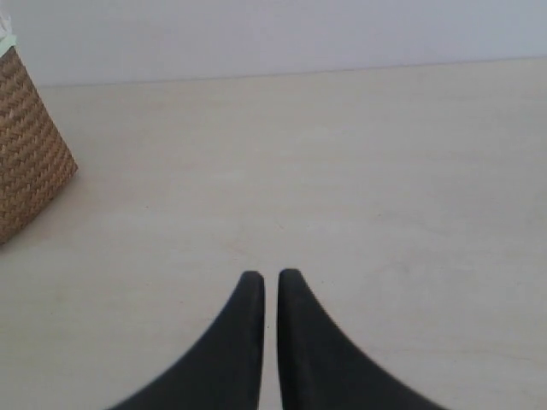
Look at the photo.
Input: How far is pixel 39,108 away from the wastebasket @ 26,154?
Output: ~5.9 cm
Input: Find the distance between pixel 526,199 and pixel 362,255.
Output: ~15.8 cm
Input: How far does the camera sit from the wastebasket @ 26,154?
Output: ~43.0 cm
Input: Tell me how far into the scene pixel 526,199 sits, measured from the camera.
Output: ~37.7 cm
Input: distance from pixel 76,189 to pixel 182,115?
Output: ~18.6 cm
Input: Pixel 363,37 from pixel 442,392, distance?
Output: ~49.4 cm
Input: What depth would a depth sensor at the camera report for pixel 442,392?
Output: ~26.0 cm
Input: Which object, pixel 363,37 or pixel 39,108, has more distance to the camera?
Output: pixel 363,37
